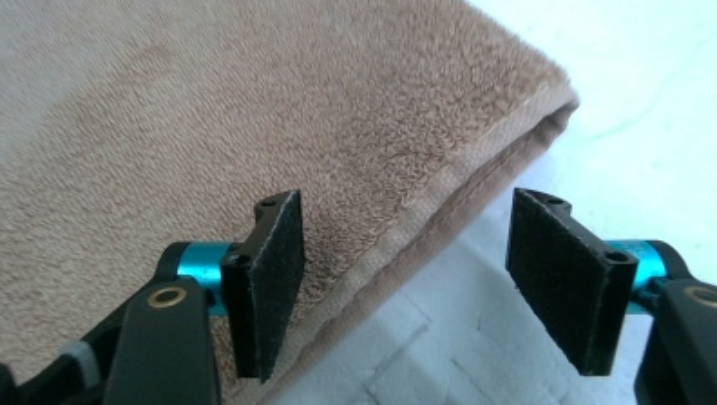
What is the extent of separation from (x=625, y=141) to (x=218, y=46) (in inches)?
6.33

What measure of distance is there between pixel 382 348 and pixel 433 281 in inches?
0.89

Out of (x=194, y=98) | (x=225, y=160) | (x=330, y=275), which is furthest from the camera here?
(x=194, y=98)

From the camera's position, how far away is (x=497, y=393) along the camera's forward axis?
95 millimetres

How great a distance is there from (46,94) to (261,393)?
0.536ft

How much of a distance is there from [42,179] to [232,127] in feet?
0.232

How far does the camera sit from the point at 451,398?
96 mm

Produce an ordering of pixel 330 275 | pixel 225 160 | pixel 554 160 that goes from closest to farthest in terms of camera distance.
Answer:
pixel 330 275 → pixel 554 160 → pixel 225 160

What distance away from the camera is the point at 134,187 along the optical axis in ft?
0.456

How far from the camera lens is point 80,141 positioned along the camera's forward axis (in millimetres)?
155

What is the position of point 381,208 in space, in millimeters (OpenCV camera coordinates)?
(6, 2, 106)

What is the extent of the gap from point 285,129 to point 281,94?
0.065 ft

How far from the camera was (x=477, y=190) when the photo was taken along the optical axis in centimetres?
10.7

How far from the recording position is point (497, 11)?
0.485 ft

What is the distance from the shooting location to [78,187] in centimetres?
14.2

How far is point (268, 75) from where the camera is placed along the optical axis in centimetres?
16.2

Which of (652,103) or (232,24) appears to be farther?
(232,24)

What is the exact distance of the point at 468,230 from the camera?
0.363 ft

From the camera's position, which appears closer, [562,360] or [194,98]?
[562,360]

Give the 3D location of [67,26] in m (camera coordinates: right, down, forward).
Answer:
(-0.135, -0.082, 0.184)

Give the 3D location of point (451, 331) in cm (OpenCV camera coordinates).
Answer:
(2.4, 3.4, 10.2)

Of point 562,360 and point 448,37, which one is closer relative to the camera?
point 562,360

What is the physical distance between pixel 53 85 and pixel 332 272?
16.0cm
